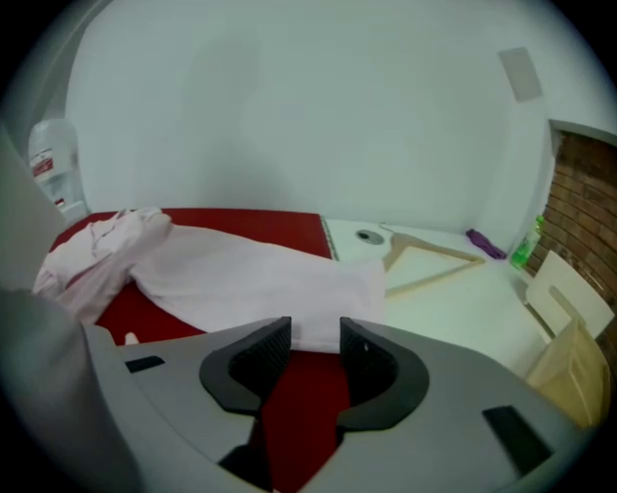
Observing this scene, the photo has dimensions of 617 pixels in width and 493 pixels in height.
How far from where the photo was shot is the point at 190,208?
1.307 feet

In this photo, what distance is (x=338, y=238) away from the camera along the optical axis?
301 mm

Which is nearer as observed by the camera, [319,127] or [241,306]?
[241,306]

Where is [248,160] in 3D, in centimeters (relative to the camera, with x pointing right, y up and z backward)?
(-15.8, 22.5, -34.6)

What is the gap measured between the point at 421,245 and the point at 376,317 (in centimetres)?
25.6

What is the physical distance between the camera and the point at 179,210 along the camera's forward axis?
0.383 meters

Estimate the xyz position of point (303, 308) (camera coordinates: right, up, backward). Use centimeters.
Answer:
(-0.6, -6.2, -14.3)

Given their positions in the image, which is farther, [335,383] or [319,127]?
[319,127]

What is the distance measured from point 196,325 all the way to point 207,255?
0.354 feet

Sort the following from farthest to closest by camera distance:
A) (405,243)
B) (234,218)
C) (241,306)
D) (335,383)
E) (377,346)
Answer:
(234,218)
(405,243)
(241,306)
(335,383)
(377,346)

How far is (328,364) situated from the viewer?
105 millimetres

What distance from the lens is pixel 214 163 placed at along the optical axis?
0.344 metres

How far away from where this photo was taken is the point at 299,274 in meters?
0.185

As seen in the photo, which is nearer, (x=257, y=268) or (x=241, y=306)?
(x=241, y=306)

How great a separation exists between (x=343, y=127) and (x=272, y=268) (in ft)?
1.206

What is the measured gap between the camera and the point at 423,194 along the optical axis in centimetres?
38.0

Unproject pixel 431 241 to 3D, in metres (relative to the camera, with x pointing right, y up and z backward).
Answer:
(0.327, 0.014, -0.333)

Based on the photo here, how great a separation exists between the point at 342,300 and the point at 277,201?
0.332 meters

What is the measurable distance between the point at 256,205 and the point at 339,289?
1.131 feet

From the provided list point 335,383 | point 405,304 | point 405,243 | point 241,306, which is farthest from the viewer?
point 405,243

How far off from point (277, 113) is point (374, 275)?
0.411 metres

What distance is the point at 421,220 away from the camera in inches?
16.53

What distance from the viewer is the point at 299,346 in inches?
4.47
